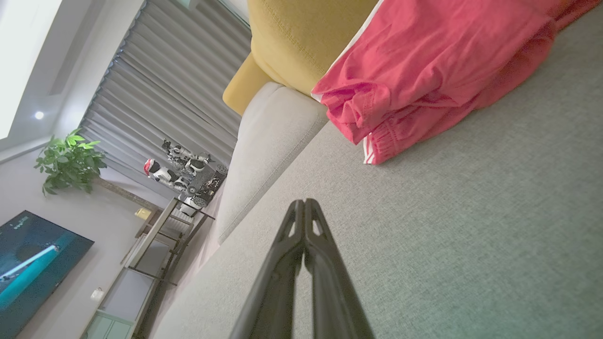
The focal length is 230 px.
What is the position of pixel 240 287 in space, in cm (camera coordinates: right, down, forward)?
(-8.4, 13.6, 31.6)

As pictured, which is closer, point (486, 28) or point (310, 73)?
point (486, 28)

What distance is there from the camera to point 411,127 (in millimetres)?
193

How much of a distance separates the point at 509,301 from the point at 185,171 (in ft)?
12.64

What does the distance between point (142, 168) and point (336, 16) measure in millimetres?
4129

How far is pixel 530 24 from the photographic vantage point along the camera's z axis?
5.37 inches

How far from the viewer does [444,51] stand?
0.16m

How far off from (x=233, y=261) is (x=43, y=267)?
9.345ft

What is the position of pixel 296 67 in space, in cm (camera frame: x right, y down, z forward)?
(-1.6, -31.4, 60.2)

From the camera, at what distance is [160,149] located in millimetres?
3616

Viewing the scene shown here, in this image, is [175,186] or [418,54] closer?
[418,54]

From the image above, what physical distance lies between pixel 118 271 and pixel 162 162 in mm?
1929

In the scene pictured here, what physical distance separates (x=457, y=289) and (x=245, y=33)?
3898 millimetres

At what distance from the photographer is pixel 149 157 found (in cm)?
362.1

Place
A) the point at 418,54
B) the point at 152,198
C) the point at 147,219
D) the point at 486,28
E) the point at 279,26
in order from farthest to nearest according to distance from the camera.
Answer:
1. the point at 152,198
2. the point at 147,219
3. the point at 279,26
4. the point at 418,54
5. the point at 486,28

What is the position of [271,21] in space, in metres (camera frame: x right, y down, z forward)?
(-0.066, -0.355, 0.486)

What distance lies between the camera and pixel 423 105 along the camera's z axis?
0.612 feet

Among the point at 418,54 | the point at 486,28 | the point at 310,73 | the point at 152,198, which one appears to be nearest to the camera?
the point at 486,28

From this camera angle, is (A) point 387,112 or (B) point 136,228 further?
(B) point 136,228

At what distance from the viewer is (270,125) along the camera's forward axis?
0.90m

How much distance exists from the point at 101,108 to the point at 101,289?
2.55 m

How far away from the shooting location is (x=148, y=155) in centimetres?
359.8

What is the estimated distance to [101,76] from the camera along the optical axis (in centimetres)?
291.7
